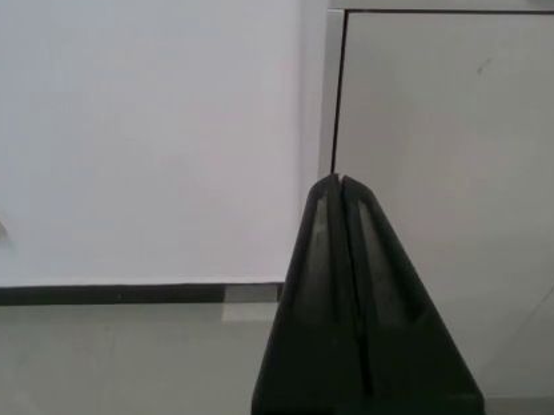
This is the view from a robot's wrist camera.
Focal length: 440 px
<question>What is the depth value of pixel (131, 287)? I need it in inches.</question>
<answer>About 33.2 in.</answer>
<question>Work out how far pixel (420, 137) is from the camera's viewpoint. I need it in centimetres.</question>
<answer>About 27.0 cm.</answer>
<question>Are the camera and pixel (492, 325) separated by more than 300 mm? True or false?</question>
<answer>True.</answer>
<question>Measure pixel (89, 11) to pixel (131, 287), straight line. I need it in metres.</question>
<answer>About 0.518 m.</answer>
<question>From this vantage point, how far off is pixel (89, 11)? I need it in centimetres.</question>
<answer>About 48.8 cm.</answer>
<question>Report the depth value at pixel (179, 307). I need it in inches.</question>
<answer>About 34.6 in.</answer>
